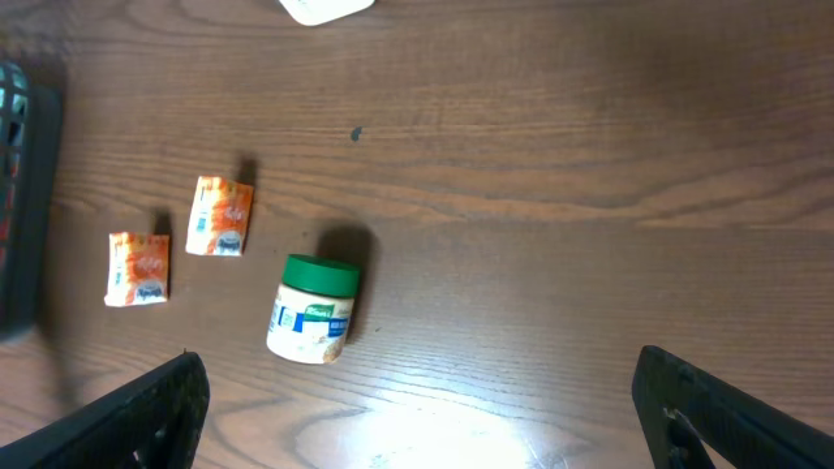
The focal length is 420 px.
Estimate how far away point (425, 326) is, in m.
0.39
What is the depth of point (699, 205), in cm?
33.0
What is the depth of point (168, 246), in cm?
46.9
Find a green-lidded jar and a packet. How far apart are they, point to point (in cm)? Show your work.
Green-lidded jar: pixel (319, 282), depth ≈ 34.9 cm
Packet: pixel (218, 222), depth ≈ 40.2 cm
Gap across the image ≈ 12.0 cm
Depth gap = 40.2 - 34.9 = 5.3 cm
Straight-line distance = √(gap across the image² + depth gap²) = √(12.0² + 5.3²) = 13.1 cm
